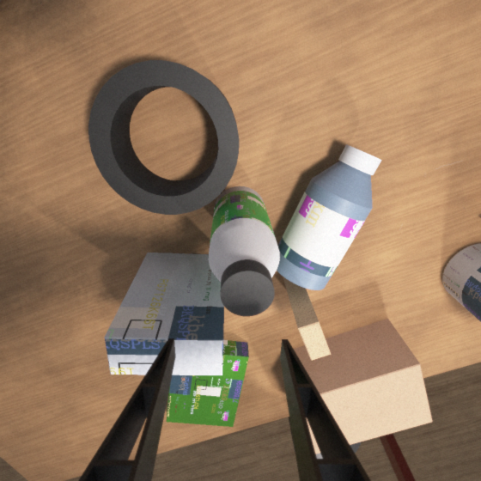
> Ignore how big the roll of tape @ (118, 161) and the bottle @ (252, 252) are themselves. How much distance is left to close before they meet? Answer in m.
roughly 0.010 metres
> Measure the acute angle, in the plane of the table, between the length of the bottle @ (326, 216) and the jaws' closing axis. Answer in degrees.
roughly 70 degrees
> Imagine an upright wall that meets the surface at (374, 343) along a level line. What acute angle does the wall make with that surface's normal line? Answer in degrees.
roughly 90 degrees
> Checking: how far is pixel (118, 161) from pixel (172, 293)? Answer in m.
roughly 0.108 metres
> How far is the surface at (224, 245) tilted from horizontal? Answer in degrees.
roughly 68 degrees
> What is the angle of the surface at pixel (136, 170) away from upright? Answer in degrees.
roughly 0 degrees
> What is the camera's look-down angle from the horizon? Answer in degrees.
roughly 65 degrees
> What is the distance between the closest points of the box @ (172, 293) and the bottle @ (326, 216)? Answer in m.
roughly 0.043 metres
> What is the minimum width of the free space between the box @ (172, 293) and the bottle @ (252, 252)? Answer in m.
roughly 0.024 metres
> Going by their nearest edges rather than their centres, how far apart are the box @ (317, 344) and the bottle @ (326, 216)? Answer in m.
roughly 0.005 metres
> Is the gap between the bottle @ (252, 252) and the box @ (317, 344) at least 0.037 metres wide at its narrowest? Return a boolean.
true
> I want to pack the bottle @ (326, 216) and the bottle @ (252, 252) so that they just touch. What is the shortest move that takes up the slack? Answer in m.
roughly 0.017 metres
